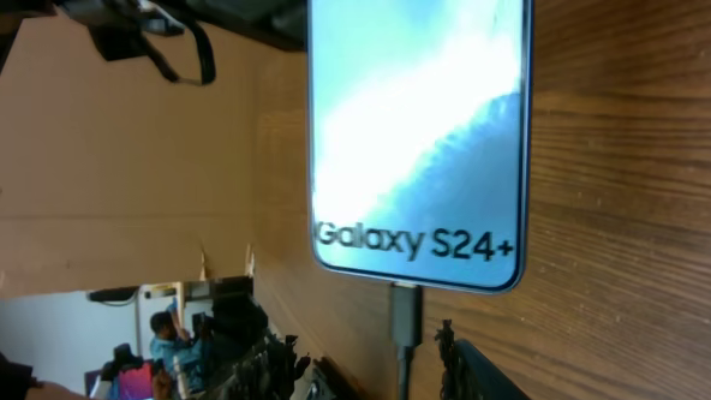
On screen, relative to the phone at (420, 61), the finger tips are lower.
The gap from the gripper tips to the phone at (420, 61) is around 3 inches.
